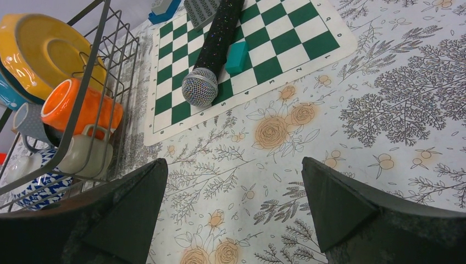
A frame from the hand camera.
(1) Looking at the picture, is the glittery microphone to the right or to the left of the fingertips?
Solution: left
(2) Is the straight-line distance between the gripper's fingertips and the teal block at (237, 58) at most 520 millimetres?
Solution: yep
